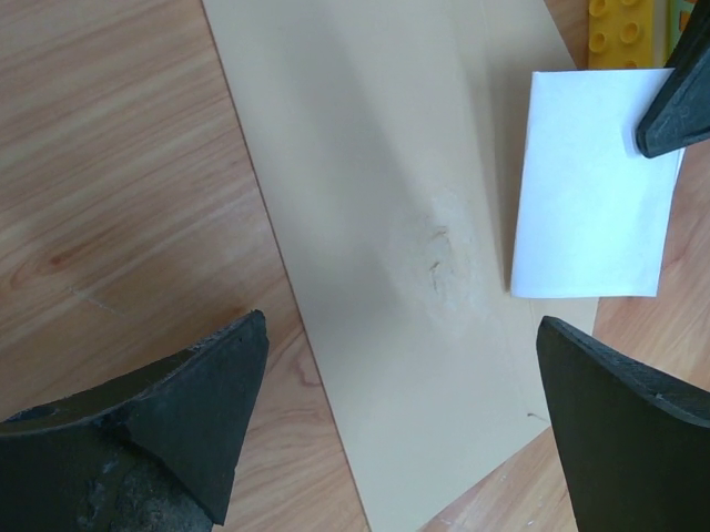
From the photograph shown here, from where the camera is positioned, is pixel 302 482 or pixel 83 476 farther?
pixel 302 482

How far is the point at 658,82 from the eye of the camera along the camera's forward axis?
16.8 centimetres

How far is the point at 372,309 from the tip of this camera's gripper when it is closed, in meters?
0.031

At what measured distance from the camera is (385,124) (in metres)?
0.173

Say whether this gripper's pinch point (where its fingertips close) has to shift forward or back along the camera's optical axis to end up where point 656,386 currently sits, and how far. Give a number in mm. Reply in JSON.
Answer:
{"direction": "back", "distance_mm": 63}

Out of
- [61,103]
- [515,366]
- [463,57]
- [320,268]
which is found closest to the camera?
[61,103]

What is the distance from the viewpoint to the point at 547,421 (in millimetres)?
238

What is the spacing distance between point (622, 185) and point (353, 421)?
5.54 inches

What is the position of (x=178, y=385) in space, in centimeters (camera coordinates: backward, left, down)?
(-9.5, 3.3, 2.3)

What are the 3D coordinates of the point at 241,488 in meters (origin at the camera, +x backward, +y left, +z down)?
(-0.161, 0.037, 0.073)

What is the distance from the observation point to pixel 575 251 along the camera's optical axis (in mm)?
193

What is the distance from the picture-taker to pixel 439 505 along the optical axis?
0.676 feet

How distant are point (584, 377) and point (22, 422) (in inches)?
4.16

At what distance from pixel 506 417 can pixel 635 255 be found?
0.095m

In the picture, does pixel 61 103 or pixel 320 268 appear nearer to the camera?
pixel 61 103

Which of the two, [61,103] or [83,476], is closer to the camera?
[83,476]

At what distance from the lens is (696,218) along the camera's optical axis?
0.980 feet

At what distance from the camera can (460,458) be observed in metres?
0.210

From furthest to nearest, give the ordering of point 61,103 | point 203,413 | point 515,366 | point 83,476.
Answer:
point 515,366 > point 61,103 > point 203,413 > point 83,476

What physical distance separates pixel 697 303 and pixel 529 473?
7.35 inches

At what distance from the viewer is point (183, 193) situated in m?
0.143

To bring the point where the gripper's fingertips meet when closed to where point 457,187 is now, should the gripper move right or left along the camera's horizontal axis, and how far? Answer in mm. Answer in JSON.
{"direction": "right", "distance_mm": 27}

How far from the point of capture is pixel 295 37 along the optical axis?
0.153 m

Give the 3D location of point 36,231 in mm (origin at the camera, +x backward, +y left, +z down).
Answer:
(-127, 79, -9)

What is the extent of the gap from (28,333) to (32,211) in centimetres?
3.1

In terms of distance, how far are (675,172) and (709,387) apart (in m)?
0.252

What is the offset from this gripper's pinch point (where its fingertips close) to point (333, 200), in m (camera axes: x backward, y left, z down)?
(-0.017, 0.022, -0.041)
